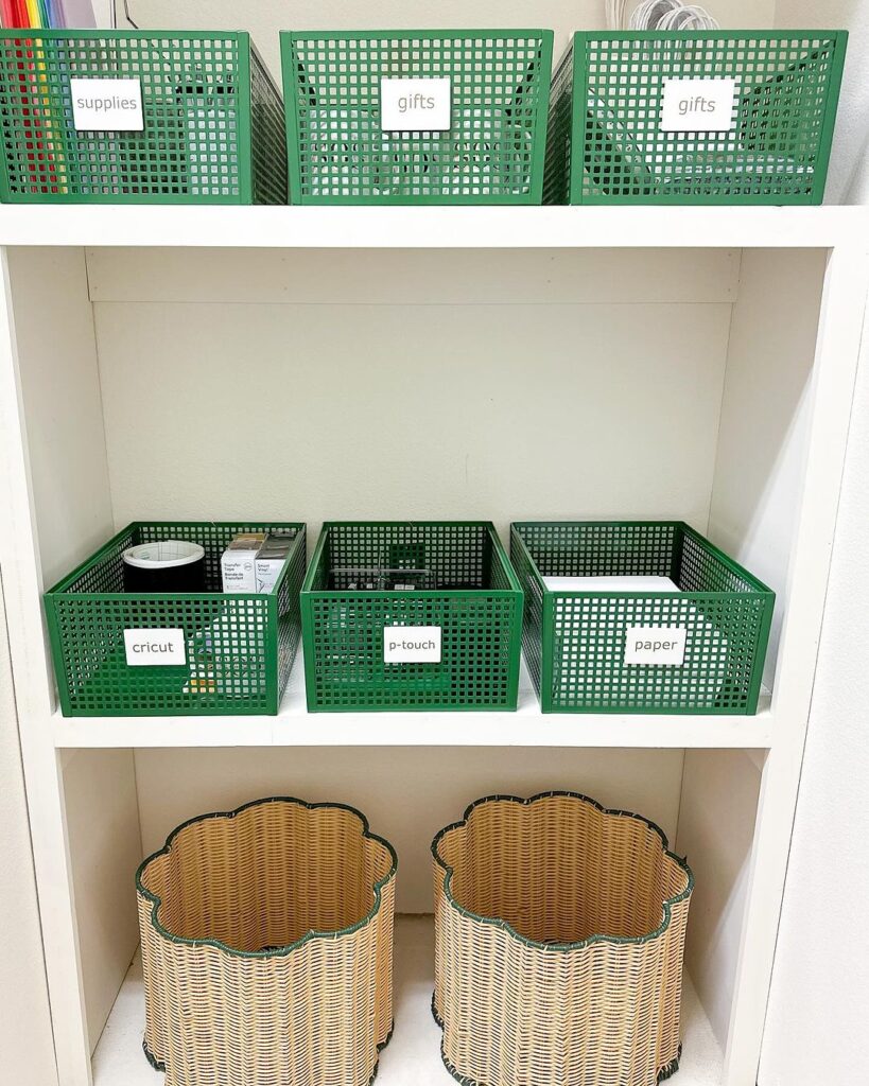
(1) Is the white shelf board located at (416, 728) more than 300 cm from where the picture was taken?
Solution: No.
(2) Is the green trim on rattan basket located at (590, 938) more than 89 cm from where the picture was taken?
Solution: Yes.
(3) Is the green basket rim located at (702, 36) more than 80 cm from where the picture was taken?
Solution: Yes.
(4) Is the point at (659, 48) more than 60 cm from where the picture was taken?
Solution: Yes.
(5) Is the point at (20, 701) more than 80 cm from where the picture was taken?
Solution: Yes.
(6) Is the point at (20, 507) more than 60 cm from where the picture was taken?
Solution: Yes.
